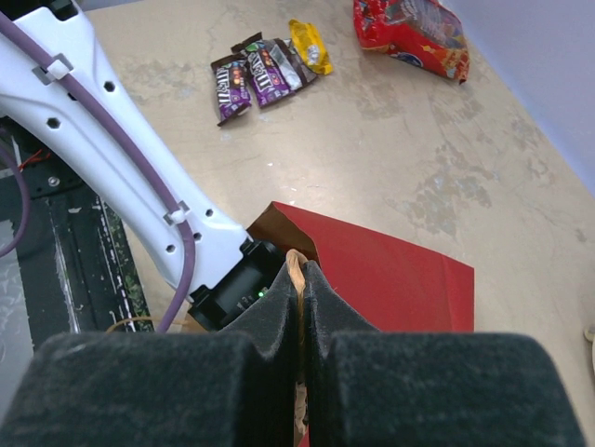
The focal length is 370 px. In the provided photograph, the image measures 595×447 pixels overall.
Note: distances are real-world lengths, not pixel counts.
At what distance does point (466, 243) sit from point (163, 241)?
0.453m

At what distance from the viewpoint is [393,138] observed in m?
0.598

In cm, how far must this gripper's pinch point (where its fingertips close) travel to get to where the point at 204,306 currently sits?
13.0

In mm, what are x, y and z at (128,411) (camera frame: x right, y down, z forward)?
(-15, 15, 30)

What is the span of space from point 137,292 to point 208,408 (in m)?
0.486

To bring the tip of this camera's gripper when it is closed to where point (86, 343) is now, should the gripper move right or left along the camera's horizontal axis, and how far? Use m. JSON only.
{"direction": "left", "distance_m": 0.019}

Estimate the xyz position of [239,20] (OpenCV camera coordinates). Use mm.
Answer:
(-118, -382, 664)

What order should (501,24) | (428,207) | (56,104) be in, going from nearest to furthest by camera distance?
(56,104), (428,207), (501,24)

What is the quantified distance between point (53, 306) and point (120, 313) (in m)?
0.080

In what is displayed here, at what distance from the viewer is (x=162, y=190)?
0.706 feet

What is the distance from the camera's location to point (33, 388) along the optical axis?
32 millimetres

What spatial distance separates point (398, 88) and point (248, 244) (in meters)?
0.499

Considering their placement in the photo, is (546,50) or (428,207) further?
(546,50)

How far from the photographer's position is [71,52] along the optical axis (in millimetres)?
177

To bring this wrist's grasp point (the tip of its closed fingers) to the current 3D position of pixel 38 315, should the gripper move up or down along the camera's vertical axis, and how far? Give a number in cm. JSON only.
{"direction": "down", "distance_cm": 8.9}

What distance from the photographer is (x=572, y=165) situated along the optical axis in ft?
2.015

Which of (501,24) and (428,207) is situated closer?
(428,207)

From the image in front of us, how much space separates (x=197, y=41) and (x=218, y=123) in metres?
0.186

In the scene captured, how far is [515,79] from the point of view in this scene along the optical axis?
66.6 cm

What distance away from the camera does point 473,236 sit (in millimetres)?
545

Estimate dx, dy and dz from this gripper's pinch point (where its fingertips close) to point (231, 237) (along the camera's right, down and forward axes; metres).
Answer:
(-0.049, -0.010, 0.103)

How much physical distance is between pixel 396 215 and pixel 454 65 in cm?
30.0

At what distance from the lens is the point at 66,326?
0.435m

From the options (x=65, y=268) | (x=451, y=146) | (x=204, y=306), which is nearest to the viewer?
(x=204, y=306)

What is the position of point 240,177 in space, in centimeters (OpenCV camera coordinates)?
(-9.4, -7.6, 54.2)

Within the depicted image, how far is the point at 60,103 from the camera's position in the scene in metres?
0.179

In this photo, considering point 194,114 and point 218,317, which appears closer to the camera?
point 218,317
